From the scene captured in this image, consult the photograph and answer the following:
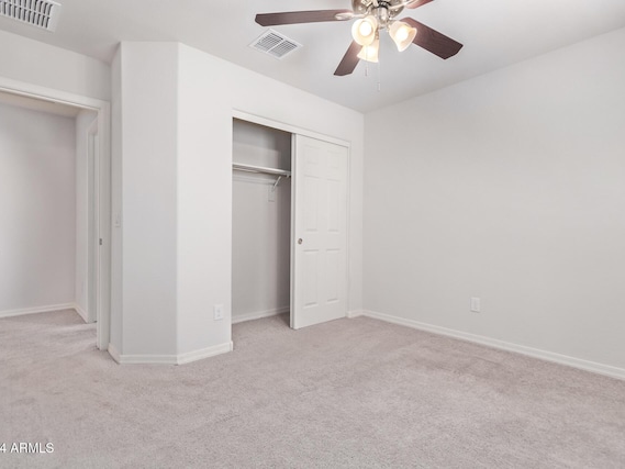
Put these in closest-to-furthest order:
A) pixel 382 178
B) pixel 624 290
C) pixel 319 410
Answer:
pixel 319 410
pixel 624 290
pixel 382 178

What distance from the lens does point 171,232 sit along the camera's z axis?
2.84m

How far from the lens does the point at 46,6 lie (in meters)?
2.38

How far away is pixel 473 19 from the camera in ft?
7.83

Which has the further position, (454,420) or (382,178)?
(382,178)

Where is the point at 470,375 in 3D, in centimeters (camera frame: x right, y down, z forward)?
(117, 104, 256)

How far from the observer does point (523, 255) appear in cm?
299

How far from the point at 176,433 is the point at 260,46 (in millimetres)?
2733

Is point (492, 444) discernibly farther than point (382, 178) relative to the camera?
No

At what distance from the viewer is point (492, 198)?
319cm

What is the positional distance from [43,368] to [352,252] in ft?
9.96

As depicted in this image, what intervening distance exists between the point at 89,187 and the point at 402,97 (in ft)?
11.6

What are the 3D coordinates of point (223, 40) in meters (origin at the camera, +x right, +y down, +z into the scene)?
(-0.69, -1.51, 2.77)

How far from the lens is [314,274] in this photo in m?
3.91

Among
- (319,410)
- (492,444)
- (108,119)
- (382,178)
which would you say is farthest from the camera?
(382,178)

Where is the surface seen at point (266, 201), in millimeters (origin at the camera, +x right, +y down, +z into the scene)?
(-550, -398, 4294)

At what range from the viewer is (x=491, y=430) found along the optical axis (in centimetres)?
186

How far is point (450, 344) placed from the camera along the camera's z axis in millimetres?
3242

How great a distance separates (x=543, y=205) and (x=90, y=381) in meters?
3.67

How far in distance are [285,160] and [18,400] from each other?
321cm

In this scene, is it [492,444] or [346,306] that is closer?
[492,444]

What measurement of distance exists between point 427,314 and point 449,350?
0.63m

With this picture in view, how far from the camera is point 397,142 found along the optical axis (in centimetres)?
398
